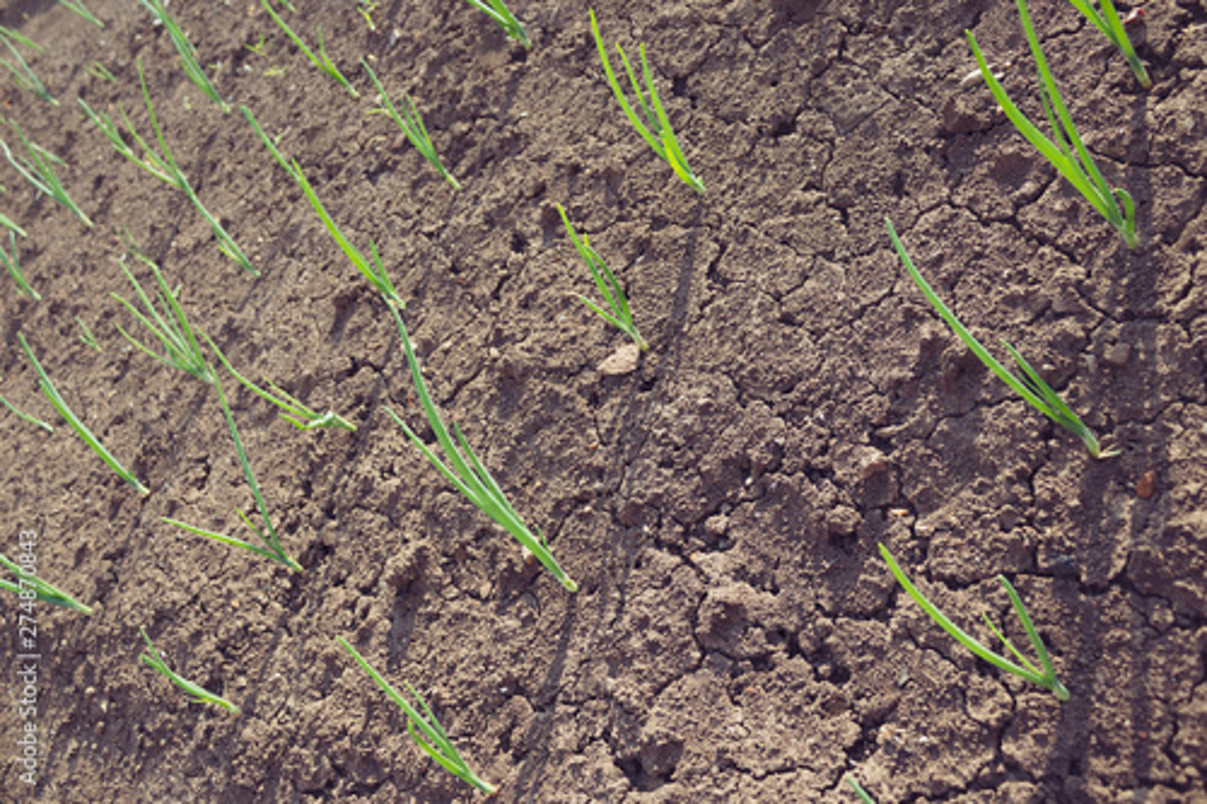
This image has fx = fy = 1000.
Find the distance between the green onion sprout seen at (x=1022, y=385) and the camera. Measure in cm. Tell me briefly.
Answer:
About 42.3 centimetres from the camera.
